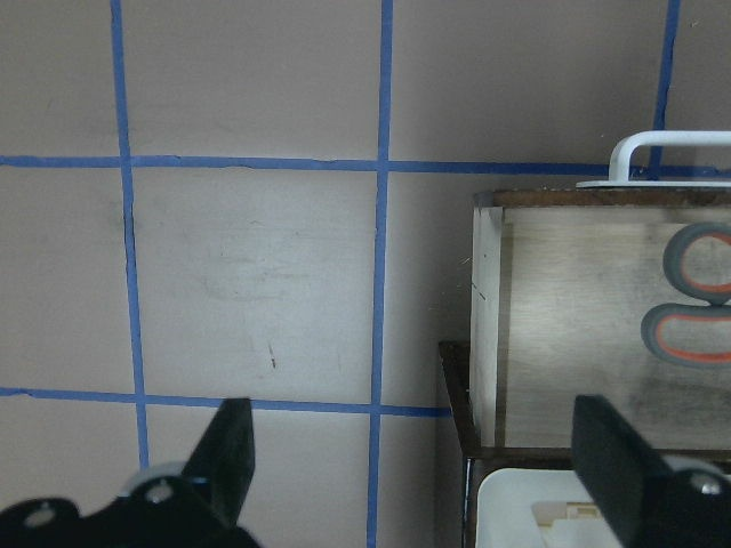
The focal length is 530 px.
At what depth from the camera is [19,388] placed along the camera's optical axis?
54.2 cm

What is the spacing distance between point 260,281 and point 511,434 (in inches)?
10.36

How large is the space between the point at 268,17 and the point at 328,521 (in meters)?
0.487

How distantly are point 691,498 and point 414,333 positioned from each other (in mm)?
416

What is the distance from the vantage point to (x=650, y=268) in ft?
1.188

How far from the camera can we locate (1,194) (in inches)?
19.87

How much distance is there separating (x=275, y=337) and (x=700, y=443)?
1.181 feet

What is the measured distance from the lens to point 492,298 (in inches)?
12.92

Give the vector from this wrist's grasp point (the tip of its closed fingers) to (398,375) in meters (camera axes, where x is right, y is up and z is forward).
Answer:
(0.011, -0.061, 0.357)

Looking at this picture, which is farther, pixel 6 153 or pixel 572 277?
pixel 6 153

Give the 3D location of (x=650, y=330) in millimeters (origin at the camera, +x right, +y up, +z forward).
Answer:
(190, -40, 367)

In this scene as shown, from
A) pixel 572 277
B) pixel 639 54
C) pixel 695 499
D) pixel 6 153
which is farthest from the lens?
pixel 6 153

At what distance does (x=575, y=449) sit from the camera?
14.2 centimetres

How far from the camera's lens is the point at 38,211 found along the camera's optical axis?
1.660 feet

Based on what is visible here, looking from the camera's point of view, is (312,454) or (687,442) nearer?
(687,442)

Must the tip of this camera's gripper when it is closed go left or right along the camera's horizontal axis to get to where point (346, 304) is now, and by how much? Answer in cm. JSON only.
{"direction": "left", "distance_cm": 3.8}

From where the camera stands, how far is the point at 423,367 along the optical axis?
1.686 feet

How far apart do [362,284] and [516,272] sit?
17.4 centimetres

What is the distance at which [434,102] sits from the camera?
1.539 feet

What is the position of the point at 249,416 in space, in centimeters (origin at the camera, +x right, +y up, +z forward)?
(-3.3, -3.8, 13.9)

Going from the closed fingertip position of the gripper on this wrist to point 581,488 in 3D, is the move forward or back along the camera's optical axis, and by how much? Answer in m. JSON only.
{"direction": "forward", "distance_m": 0.121}

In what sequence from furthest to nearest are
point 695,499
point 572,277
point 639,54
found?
point 639,54 > point 572,277 > point 695,499

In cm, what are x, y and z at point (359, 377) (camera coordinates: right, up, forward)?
(-1.5, -10.2, 51.9)

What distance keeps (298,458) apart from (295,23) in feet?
1.348

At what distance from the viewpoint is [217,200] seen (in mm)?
495

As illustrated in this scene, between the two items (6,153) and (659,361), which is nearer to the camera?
(659,361)

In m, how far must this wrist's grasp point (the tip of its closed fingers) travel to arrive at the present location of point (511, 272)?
0.229
